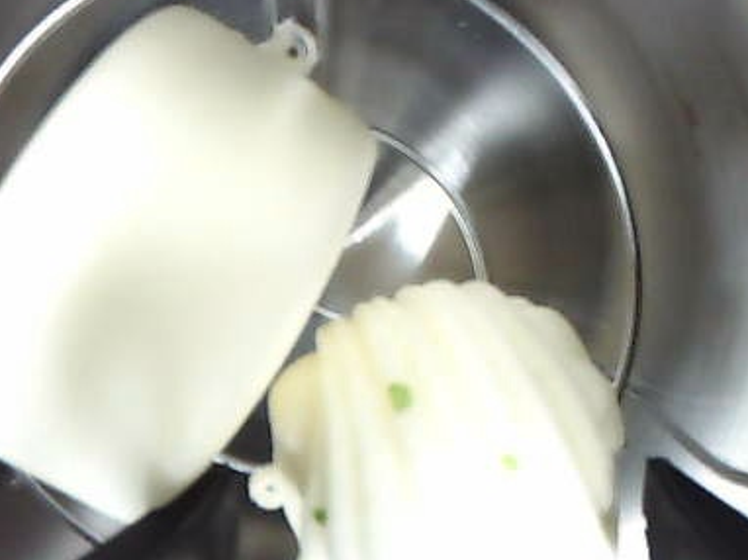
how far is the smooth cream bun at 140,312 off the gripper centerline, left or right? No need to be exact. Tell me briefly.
Best guess: 3 centimetres left.
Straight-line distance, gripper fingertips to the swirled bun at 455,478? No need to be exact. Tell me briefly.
Estimated at 1 centimetre.
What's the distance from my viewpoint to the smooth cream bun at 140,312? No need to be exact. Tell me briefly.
Looks like 10 centimetres.
